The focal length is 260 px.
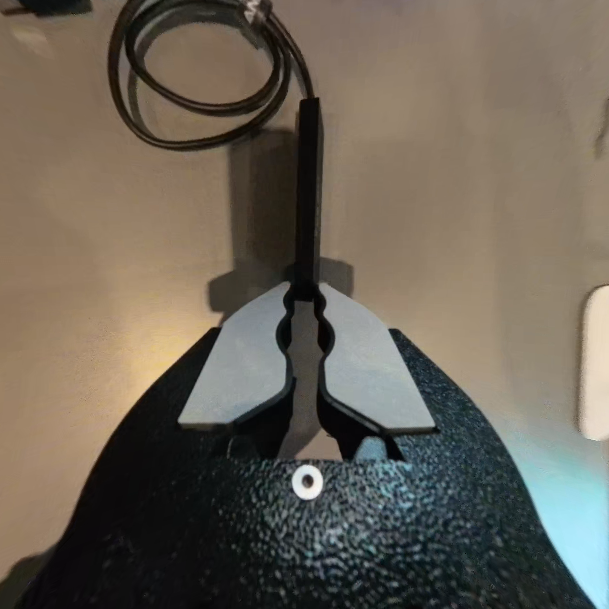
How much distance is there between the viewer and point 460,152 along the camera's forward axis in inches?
7.88

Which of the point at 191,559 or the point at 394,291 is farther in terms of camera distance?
the point at 394,291

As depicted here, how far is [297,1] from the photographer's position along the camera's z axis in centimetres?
15.5

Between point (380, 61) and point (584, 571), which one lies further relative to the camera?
point (584, 571)

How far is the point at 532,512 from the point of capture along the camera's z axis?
49mm

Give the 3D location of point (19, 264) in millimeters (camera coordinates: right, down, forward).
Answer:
(-144, -20, 129)

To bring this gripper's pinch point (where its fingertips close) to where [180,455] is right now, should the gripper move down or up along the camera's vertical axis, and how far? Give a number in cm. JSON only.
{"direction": "down", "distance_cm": 4.3}

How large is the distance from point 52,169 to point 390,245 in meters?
0.202

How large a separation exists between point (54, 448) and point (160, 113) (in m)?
0.194

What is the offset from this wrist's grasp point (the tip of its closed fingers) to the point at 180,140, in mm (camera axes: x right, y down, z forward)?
(-70, -83, 0)

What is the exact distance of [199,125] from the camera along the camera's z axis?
0.480 ft

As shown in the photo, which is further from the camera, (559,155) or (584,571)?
(584,571)

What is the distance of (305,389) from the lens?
0.596ft

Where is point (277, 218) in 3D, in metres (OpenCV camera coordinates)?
(-0.017, -0.056, 0.164)

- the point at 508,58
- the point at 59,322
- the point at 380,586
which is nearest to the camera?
the point at 380,586

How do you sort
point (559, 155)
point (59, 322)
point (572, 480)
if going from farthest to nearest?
1. point (572, 480)
2. point (559, 155)
3. point (59, 322)

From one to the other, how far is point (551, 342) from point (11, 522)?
425mm

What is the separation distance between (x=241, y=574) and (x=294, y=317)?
13.9 centimetres

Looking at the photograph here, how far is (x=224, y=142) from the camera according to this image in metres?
0.150

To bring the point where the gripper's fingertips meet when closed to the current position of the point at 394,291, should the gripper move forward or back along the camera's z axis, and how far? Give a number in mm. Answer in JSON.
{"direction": "forward", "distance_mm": 51}

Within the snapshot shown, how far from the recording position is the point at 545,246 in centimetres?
23.7

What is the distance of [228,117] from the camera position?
15.0cm

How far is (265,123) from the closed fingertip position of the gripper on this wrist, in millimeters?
105

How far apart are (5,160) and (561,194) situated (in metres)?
0.401

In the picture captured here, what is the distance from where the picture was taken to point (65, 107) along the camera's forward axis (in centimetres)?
12.8

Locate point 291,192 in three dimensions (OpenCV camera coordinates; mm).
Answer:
(-8, -72, 165)

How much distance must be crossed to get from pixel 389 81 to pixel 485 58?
0.092m
